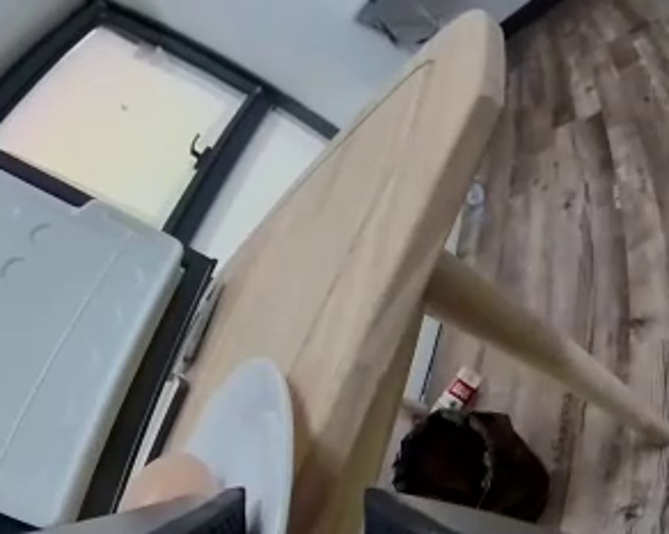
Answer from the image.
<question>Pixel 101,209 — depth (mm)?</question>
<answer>approximately 355 mm</answer>
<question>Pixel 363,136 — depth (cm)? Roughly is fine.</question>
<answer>approximately 24 cm</answer>
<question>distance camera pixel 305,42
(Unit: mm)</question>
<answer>approximately 1277 mm</answer>
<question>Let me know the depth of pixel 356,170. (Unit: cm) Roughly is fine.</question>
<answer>approximately 21 cm</answer>
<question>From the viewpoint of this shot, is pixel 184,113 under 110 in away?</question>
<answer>yes</answer>
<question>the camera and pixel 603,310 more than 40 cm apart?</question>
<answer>yes</answer>
